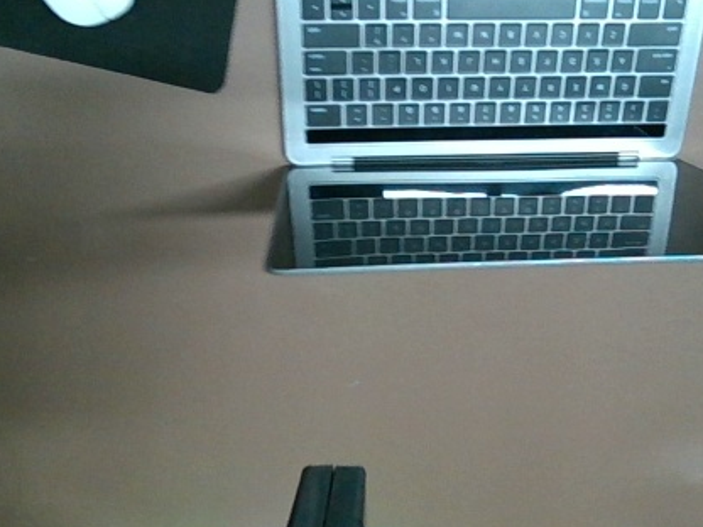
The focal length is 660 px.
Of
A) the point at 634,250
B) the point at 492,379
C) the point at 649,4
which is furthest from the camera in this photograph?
the point at 492,379

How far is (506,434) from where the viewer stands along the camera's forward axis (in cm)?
60.9

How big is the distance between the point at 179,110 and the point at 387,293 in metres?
0.215

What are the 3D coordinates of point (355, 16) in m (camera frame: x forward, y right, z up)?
(0.446, 0.003, 0.169)

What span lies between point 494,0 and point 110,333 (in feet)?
1.288

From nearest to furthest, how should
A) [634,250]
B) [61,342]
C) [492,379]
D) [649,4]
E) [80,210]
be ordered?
[634,250], [649,4], [80,210], [61,342], [492,379]

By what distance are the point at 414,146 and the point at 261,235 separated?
0.137m

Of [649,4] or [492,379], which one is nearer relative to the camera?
[649,4]

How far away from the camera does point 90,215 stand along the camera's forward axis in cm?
50.1

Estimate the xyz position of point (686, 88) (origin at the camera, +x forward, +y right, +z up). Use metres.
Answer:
(0.476, 0.251, 0.131)

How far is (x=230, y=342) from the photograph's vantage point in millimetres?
553

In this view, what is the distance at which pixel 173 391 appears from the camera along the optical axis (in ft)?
1.874

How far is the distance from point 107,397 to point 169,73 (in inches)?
11.18

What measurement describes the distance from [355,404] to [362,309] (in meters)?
0.096

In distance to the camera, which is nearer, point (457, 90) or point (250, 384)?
point (457, 90)

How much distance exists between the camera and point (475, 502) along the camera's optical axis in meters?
0.643

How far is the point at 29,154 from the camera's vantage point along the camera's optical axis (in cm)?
48.0

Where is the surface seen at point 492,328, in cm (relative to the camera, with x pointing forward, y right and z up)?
(56.0, 12.1, -5.6)

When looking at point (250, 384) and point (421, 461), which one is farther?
point (421, 461)

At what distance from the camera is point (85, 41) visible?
449 millimetres

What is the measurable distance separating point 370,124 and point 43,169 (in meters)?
0.242

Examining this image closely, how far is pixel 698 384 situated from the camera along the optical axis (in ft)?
1.956

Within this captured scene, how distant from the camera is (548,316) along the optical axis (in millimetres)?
558
